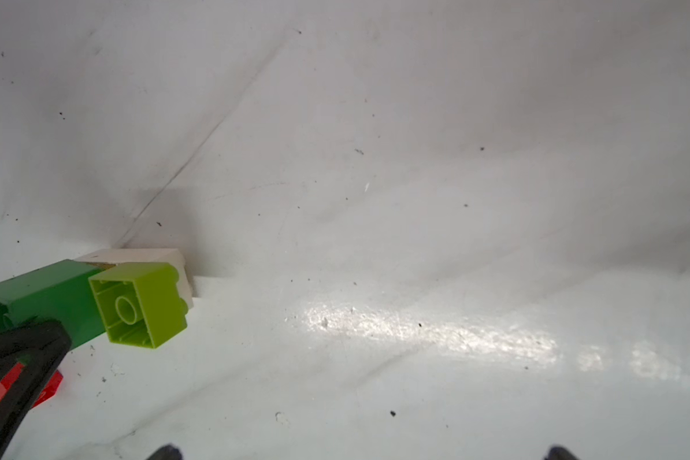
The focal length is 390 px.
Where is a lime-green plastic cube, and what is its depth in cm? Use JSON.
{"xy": [143, 308], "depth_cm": 16.6}
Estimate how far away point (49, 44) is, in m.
0.198
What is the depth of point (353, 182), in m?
0.154
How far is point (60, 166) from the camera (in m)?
0.225
